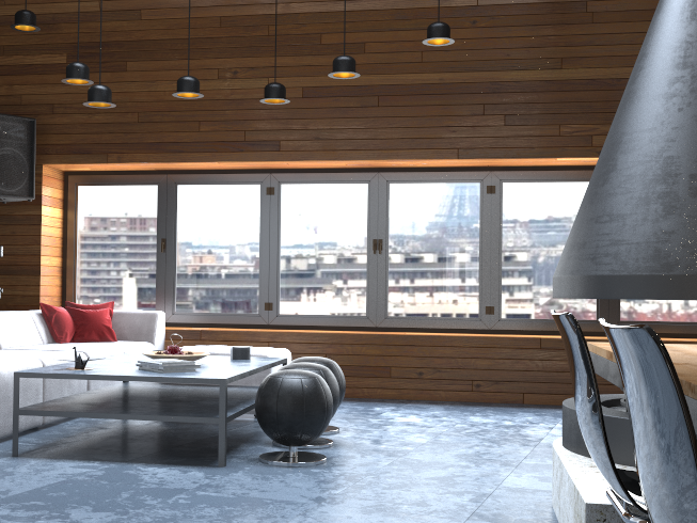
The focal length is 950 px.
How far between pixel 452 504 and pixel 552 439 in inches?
80.0

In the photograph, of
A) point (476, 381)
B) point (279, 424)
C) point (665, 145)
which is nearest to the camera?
point (665, 145)

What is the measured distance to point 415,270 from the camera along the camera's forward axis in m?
8.23

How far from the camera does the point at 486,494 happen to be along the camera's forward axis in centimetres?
410

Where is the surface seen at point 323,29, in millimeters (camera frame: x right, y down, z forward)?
(-208, -1934, 7921)

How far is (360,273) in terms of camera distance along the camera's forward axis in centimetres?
829

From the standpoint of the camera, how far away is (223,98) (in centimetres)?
801

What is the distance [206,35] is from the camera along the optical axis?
26.4 feet

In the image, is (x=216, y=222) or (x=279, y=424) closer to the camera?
(x=279, y=424)

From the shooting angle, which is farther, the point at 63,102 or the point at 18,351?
the point at 63,102

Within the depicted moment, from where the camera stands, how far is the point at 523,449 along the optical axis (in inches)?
210

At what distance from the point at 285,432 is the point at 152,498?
0.98m

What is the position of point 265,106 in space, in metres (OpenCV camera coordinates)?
(-0.70, -1.31, 7.96)

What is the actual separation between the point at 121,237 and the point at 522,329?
3.66 metres

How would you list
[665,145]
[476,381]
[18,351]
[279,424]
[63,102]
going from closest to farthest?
[665,145]
[279,424]
[18,351]
[476,381]
[63,102]

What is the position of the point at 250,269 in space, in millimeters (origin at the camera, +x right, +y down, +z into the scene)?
(-877, 72, 8407)

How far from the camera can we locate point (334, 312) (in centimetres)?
830

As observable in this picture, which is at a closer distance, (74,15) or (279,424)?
(279,424)

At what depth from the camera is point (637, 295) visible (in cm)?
342

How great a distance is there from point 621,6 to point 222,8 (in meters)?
3.24

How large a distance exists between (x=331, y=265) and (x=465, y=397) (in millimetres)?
1654

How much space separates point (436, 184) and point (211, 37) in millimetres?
2292

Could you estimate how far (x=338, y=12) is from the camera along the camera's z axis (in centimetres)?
791
